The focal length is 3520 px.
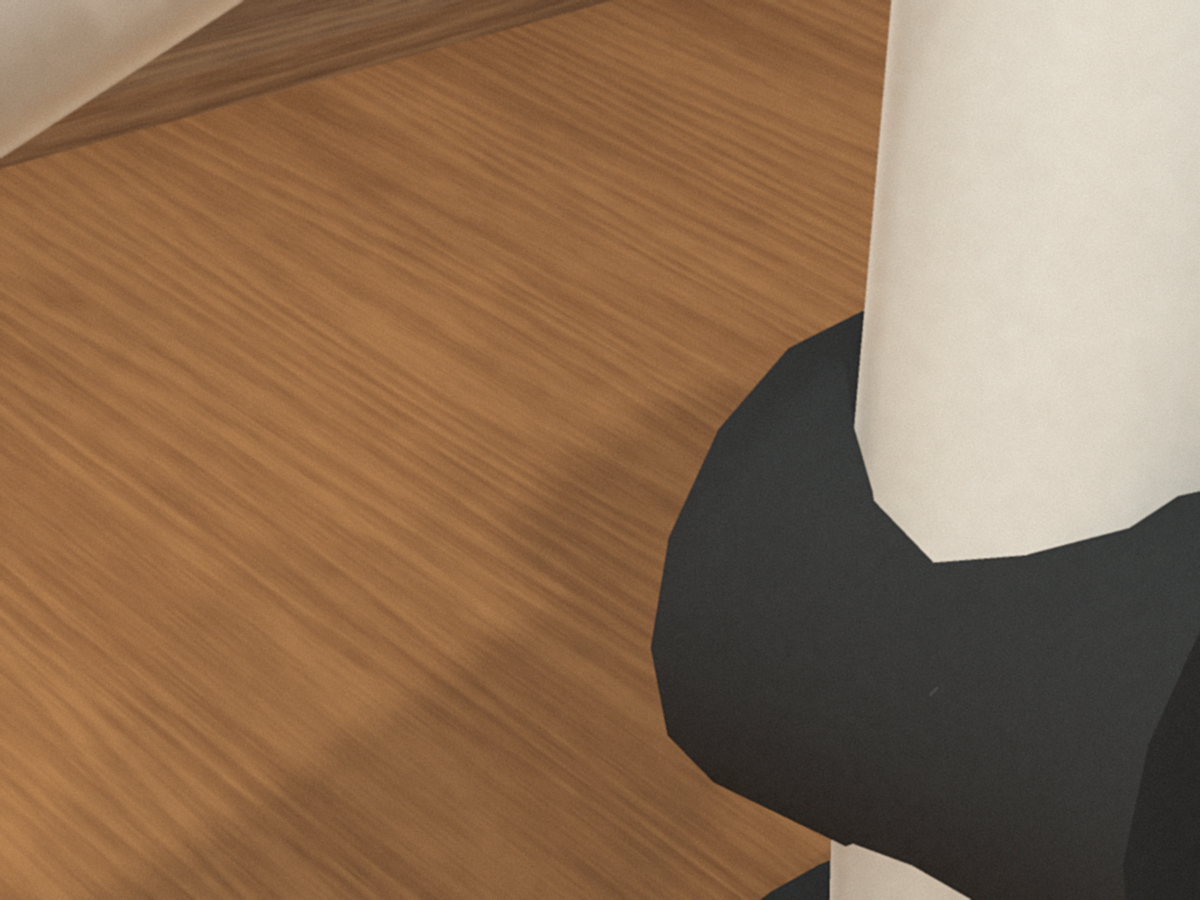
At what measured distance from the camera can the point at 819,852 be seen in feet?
2.697

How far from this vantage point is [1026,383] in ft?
2.009

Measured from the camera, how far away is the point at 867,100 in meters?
1.230

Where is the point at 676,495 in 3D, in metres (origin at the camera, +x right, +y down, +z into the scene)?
(0.021, 0.013, 0.977)

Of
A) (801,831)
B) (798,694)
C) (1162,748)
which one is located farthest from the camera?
(801,831)

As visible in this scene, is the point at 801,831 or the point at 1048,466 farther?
the point at 801,831

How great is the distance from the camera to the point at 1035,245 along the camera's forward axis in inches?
23.72

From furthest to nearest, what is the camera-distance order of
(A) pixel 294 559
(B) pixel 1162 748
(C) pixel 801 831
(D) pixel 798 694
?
(A) pixel 294 559
(C) pixel 801 831
(D) pixel 798 694
(B) pixel 1162 748

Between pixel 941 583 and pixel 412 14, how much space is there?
2.207ft

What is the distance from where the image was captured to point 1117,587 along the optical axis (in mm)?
613

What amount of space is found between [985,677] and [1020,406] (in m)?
0.049

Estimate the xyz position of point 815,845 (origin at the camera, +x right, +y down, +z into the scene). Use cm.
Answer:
(5.0, 9.3, 82.5)

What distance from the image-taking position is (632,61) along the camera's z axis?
4.152ft

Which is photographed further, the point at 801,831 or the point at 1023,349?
the point at 801,831

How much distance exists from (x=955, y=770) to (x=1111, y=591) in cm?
4.4

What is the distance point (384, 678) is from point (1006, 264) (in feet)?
1.066

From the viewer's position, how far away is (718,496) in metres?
0.663

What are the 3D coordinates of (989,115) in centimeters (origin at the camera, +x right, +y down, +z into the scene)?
(6.6, -5.7, 59.8)

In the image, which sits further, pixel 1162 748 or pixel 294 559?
pixel 294 559

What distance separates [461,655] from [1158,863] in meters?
0.315

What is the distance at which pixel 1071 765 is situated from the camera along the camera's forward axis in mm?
612

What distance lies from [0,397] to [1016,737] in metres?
0.489

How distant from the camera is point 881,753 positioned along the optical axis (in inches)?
25.17
